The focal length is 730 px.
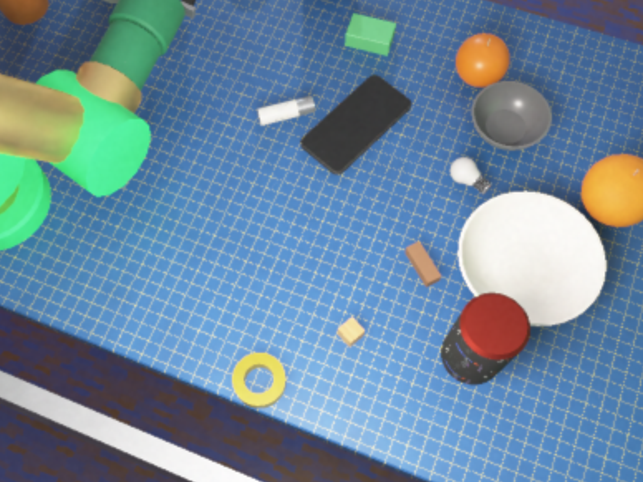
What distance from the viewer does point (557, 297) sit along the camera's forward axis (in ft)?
2.70

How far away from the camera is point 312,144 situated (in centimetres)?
89.9

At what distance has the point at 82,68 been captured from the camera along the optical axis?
808 millimetres

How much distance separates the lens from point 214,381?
2.597 feet

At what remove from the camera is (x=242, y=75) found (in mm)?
948

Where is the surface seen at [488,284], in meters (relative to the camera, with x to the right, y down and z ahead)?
(0.187, 0.049, 0.832)

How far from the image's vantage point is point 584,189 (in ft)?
2.76

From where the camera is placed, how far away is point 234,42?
968mm

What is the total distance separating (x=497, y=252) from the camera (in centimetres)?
84.9

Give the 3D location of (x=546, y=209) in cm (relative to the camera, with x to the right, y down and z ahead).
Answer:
(25.5, -3.5, 84.3)

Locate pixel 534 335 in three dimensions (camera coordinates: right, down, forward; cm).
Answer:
(23.5, 10.4, 81.5)

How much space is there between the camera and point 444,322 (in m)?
0.82
